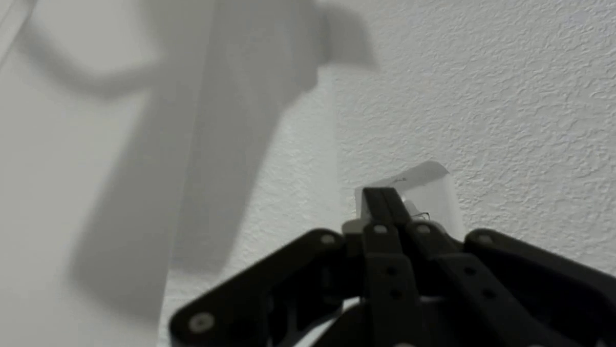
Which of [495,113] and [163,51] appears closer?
[163,51]

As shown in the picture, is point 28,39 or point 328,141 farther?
point 328,141

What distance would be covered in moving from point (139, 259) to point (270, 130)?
13.1cm

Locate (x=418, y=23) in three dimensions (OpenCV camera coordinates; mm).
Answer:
(94, -128, 321)

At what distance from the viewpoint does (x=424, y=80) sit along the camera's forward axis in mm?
292

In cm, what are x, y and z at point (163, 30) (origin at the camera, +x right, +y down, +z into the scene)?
(-8.0, -7.9, 20.8)

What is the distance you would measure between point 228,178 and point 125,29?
92mm

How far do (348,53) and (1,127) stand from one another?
29.2 cm

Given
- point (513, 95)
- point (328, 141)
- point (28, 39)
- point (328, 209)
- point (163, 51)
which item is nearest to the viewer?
point (28, 39)

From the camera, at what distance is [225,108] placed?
231 millimetres

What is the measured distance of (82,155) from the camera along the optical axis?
152 millimetres

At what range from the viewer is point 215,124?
0.220 m

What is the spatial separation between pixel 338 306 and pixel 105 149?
0.381 ft

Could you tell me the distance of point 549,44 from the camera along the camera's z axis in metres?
0.237

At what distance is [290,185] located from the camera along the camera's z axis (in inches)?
10.22

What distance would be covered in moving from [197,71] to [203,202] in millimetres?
79

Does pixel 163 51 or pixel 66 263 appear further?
pixel 163 51

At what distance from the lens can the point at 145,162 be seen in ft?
0.570

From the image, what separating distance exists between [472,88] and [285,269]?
215mm

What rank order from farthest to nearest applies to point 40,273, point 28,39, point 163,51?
point 163,51 > point 28,39 > point 40,273

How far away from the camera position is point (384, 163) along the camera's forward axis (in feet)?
0.936

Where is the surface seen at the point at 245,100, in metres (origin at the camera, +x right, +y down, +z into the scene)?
(-0.042, -0.048, 0.249)

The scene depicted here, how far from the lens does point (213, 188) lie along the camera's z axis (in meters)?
0.205
